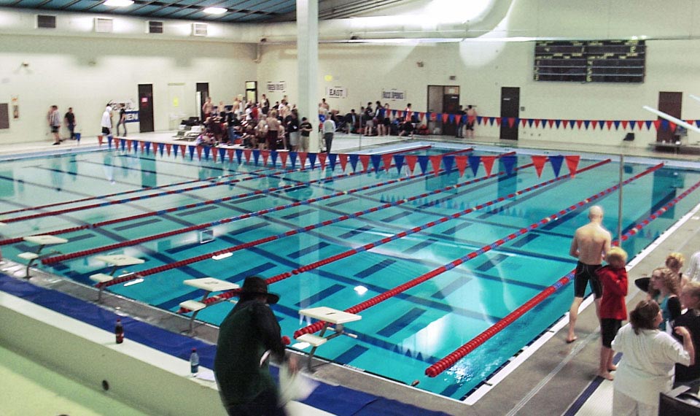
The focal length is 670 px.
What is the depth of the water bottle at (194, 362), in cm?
430.9
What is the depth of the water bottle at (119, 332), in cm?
482.0
